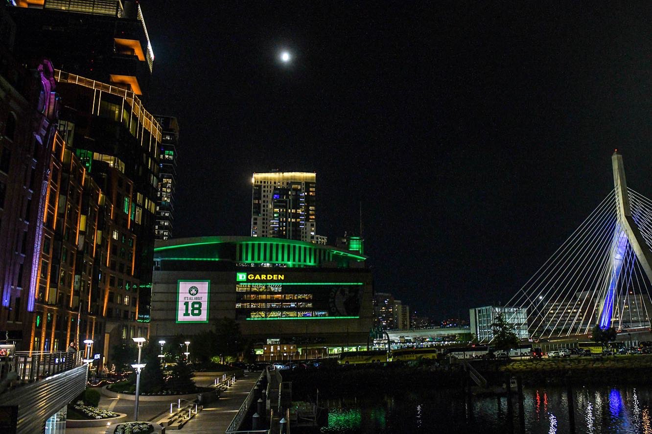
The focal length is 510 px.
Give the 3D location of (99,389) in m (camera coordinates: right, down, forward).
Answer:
(-19.68, 14.98, 44.12)

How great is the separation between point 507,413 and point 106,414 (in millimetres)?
43171

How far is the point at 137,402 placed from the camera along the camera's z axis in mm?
25500

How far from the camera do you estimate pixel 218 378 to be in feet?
182

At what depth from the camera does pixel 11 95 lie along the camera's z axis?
114 ft

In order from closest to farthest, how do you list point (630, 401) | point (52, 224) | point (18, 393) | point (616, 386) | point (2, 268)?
point (18, 393)
point (2, 268)
point (52, 224)
point (630, 401)
point (616, 386)

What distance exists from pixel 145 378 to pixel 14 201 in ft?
53.7

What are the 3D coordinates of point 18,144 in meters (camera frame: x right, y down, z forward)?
(-22.27, -5.28, 36.75)

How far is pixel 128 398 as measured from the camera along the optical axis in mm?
38688

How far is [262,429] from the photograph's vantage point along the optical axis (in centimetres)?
2816

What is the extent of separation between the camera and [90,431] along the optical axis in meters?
26.1

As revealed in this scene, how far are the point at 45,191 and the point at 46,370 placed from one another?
3077 centimetres

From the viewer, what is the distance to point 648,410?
54.9m

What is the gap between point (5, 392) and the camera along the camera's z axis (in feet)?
44.5

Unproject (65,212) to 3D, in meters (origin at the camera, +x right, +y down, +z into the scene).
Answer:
(-27.71, -0.52, 53.97)

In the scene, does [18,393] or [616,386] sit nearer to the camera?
[18,393]

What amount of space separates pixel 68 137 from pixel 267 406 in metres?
55.3

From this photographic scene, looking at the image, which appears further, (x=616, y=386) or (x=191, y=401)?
(x=616, y=386)

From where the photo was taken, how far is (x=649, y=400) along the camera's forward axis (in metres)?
61.2

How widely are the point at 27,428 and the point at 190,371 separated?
29.0 metres

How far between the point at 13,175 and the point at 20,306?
11341 millimetres

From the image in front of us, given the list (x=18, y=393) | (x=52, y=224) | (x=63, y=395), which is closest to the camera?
(x=18, y=393)
